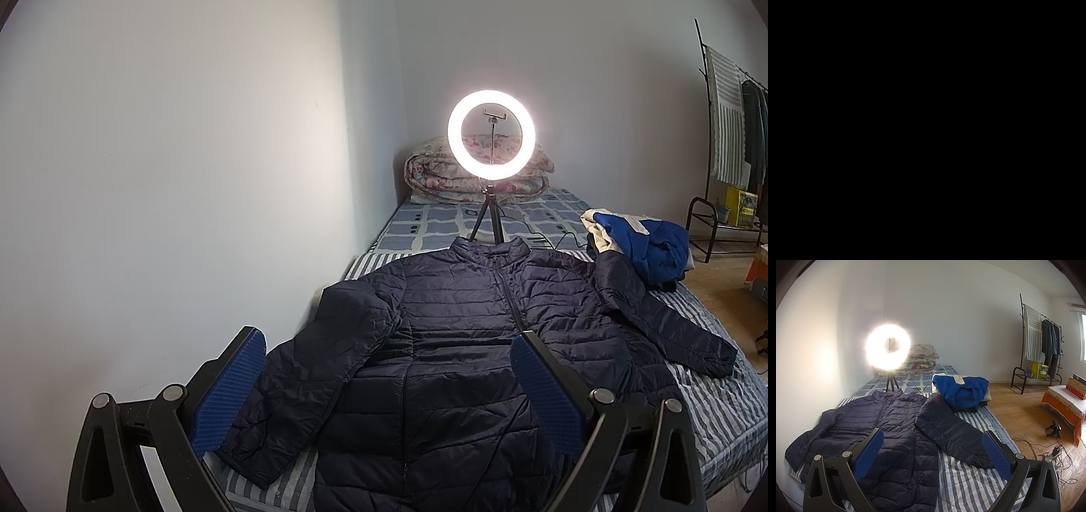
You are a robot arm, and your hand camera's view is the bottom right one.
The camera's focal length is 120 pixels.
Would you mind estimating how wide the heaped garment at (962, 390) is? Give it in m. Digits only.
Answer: 0.254
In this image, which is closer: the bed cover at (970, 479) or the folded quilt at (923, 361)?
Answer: bed cover
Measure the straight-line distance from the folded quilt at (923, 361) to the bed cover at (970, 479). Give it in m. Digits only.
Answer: 1.227
